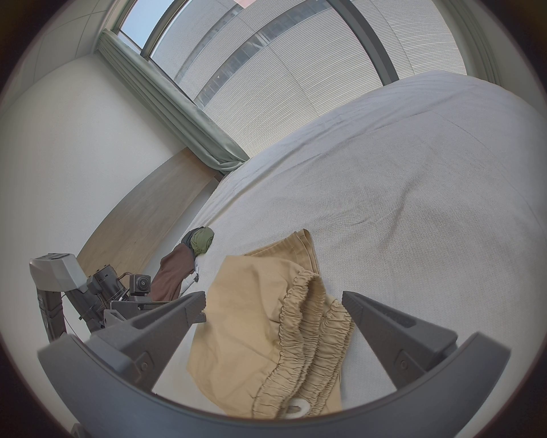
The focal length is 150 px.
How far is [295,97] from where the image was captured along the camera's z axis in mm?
894

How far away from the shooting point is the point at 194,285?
1.278 ft

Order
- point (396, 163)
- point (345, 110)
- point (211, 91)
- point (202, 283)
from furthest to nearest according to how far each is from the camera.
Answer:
point (211, 91)
point (345, 110)
point (202, 283)
point (396, 163)

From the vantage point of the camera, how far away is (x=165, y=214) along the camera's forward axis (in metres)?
0.910

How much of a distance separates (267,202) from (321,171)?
172mm

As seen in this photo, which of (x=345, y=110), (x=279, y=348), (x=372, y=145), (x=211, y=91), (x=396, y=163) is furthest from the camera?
(x=211, y=91)

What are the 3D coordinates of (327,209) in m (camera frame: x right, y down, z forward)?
(0.097, -0.018, 0.255)

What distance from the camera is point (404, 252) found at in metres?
0.128

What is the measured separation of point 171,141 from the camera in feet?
3.594

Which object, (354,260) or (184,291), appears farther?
(184,291)

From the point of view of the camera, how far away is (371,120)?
0.374 meters

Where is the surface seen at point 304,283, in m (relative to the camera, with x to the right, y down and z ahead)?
(0.030, 0.062, 0.134)

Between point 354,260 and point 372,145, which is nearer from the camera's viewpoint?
point 354,260

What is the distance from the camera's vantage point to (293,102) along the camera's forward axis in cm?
92.2

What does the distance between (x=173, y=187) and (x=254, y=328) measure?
1194mm

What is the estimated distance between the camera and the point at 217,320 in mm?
200

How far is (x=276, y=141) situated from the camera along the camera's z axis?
3.823 ft

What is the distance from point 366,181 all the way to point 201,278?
1.569 feet

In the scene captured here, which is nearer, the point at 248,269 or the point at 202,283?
the point at 248,269

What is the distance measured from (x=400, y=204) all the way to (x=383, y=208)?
0.025 metres

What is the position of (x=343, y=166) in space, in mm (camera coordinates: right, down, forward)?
(161, -121, 307)

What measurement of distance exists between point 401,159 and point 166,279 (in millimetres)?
756

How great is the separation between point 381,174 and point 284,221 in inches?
8.24
